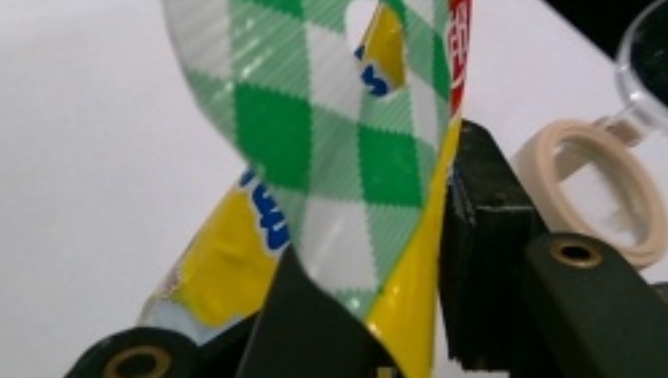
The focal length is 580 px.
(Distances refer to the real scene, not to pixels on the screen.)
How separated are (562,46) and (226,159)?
343 mm

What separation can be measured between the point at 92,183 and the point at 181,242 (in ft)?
0.158

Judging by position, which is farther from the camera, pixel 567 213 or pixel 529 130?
pixel 529 130

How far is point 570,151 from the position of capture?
293 millimetres

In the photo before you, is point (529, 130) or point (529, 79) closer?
point (529, 130)

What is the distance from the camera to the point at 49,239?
0.248 meters

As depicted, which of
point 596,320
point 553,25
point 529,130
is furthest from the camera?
point 553,25

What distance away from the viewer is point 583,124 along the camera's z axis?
288 millimetres

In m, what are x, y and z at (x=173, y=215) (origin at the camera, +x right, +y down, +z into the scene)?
(-0.075, 0.012, 0.276)

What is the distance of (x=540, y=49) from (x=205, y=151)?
322 mm

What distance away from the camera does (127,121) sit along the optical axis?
0.956 feet

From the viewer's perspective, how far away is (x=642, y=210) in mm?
285

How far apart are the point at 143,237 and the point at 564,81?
0.365 metres

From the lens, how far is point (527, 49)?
0.478m

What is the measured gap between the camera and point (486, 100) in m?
0.421

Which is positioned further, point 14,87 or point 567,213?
point 14,87

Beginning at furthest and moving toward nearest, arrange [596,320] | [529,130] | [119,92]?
[529,130], [119,92], [596,320]

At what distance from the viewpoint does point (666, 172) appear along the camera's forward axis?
1.523 feet

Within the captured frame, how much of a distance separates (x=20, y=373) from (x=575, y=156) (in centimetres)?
26.5

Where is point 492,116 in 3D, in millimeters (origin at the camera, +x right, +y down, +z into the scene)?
(114, -52, 414)

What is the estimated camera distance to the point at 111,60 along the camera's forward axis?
1.006 ft

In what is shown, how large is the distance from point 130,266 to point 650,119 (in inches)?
10.25

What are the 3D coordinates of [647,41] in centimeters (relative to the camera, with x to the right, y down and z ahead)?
(15.3, -7.2, 27.3)
